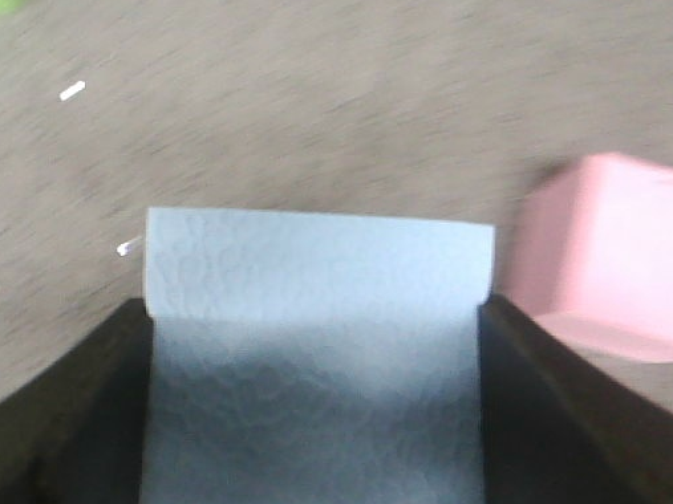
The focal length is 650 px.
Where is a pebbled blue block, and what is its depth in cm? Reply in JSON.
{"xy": [316, 391], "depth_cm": 10.6}
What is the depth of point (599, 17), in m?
0.330
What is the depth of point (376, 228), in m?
0.110
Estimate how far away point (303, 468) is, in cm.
10.4
